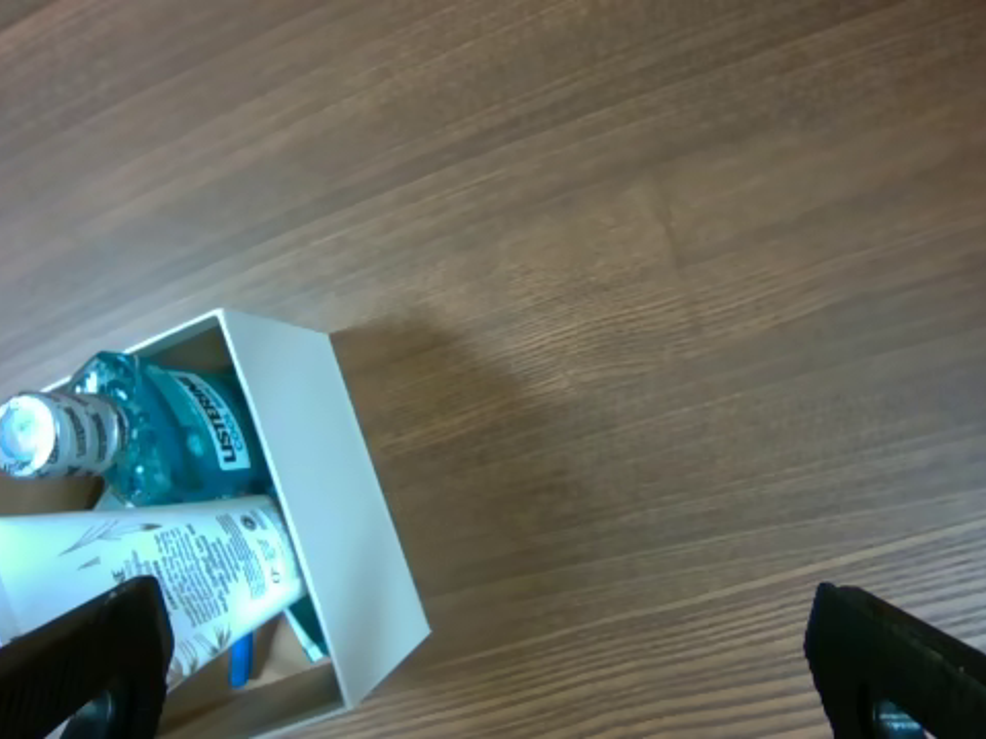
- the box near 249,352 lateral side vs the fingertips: Left.
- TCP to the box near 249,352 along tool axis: 21 cm.
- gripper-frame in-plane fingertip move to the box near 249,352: 12 cm to the left, then 5 cm down.
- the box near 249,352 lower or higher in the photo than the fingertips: Higher.
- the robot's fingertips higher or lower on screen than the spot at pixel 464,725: Higher.
